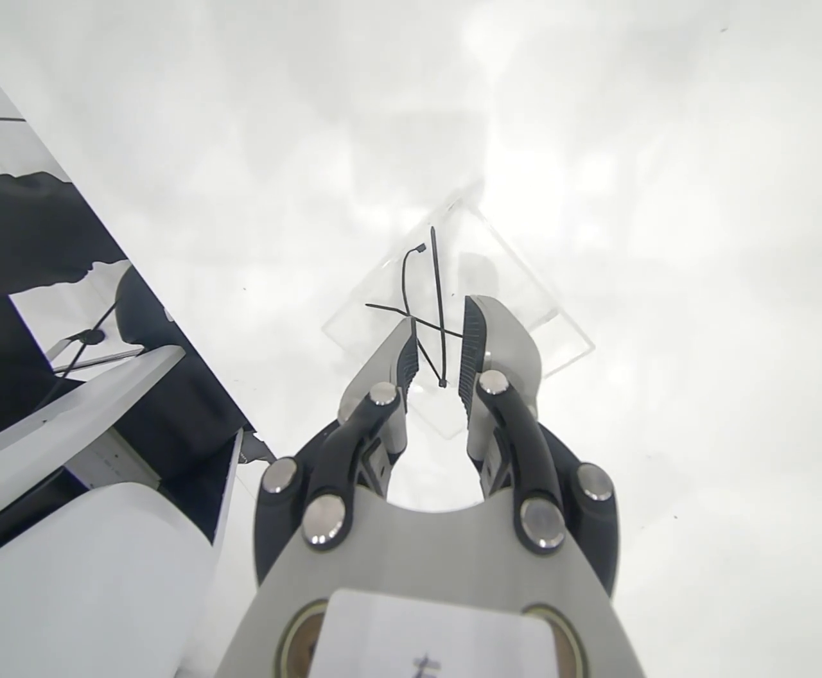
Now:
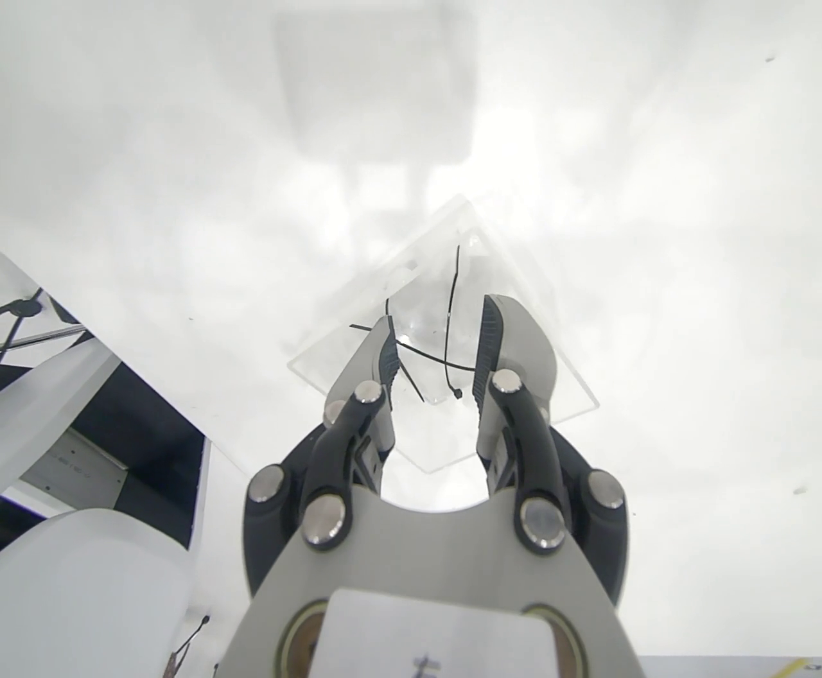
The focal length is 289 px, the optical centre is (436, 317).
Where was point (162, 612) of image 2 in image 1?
[182, 603]
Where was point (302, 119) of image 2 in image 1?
[344, 117]
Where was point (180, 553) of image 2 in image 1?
[205, 546]
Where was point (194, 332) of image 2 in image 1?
[245, 304]
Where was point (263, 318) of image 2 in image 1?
[302, 289]
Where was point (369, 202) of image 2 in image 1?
[393, 180]
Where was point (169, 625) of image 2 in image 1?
[187, 619]
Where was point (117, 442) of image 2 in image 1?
[155, 452]
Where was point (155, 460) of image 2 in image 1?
[186, 472]
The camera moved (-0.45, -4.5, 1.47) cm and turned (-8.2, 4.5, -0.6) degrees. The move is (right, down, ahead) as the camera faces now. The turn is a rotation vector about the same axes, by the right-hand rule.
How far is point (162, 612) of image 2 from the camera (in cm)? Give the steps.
Match in image 1: (182, 603)
Lens distortion: small
Corrected for the turn = (182, 603) rotated by (8.2, -4.5, 0.6) degrees = (171, 544)
Shift in y = 544 - 612 = -68 px
Pixels from centre = 544 - 317 = 227 px
Depth = (focal length * move down - pixels from centre * move ahead) / shift = (289 * (-4.5) - 227 * 1.47) / (-68) = (-1300.5 - 333.69) / (-68) = -1634.19 / (-68) = 24.0 cm
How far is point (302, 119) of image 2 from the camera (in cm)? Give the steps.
Match in image 1: (344, 117)
Lens distortion: small
Corrected for the turn = (344, 117) rotated by (8.2, -4.5, 0.6) degrees = (308, 39)
Shift in y = 39 - 119 = -80 px
Pixels from centre = 39 - 317 = -278 px
Depth = (focal length * move down - pixels from centre * move ahead) / shift = (289 * (-4.5) - (-278) * 1.47) / (-80) = (-1300.5 - (-408.66)) / (-80) = -891.84 / (-80) = 11.1 cm
